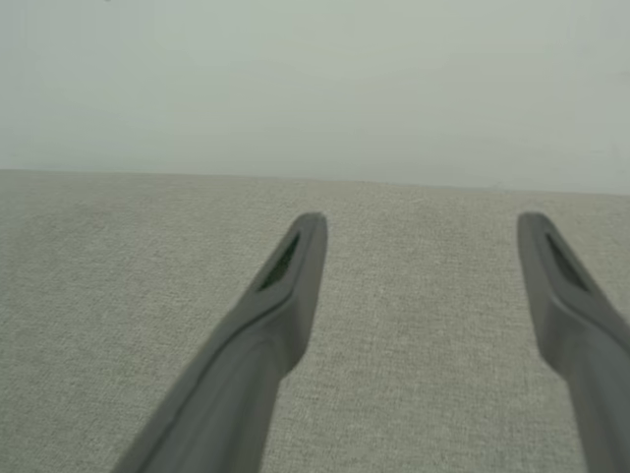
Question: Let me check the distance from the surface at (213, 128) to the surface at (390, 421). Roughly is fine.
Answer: 22 inches

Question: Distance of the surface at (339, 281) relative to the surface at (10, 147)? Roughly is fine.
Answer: 28 inches

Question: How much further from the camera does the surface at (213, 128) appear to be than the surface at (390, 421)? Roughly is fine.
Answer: 18 inches

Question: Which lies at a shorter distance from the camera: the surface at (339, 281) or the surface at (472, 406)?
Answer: the surface at (472, 406)

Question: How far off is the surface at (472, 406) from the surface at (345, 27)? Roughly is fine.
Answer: 19 inches

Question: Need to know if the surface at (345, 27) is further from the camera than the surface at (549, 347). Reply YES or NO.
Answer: YES

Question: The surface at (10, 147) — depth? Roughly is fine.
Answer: 33 inches

